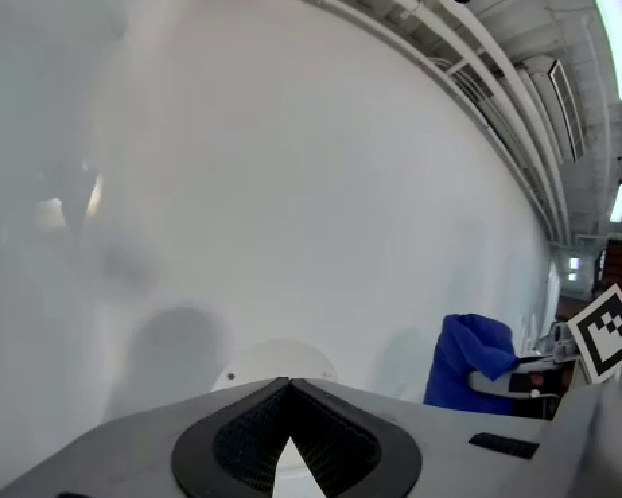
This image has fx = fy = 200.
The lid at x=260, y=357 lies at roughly 427 millimeters from the camera.
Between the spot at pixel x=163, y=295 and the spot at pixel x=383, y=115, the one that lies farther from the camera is the spot at pixel x=383, y=115.
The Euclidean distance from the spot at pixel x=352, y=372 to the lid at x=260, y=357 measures 693 millimeters.
